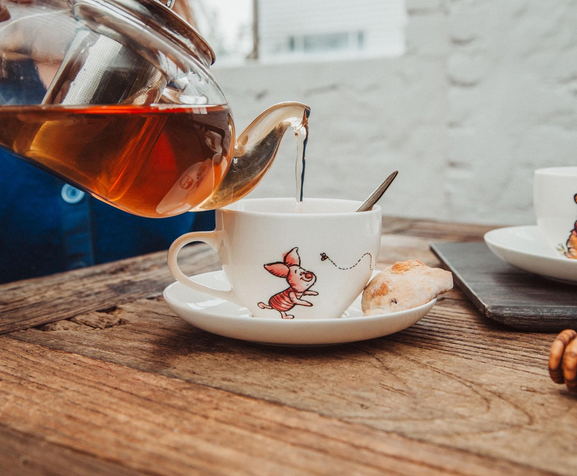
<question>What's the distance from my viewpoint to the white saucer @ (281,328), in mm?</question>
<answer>Roughly 404 mm from the viewpoint.</answer>
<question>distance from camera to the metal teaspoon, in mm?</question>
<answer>About 485 mm from the camera.</answer>
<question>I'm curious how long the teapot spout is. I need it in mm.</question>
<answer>Somewhere around 77 mm.</answer>
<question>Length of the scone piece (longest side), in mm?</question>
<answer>Somewhere around 51 mm.</answer>
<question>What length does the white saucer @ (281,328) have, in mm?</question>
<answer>close to 123 mm</answer>
